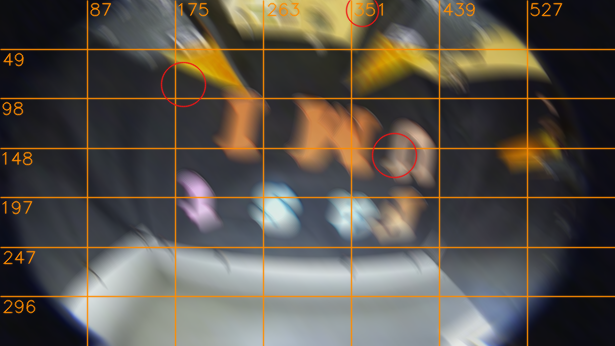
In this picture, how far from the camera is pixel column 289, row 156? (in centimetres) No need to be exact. 78 cm
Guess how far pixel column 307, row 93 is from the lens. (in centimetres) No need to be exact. 72 cm
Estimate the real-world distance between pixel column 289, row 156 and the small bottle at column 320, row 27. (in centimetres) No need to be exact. 56 cm
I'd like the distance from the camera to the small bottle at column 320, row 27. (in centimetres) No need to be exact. 37 cm
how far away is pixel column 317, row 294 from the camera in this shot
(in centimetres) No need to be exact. 192 cm
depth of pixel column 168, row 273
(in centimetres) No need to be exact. 185 cm
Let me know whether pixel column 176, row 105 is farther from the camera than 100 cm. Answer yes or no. no
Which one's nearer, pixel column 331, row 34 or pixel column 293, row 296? pixel column 331, row 34
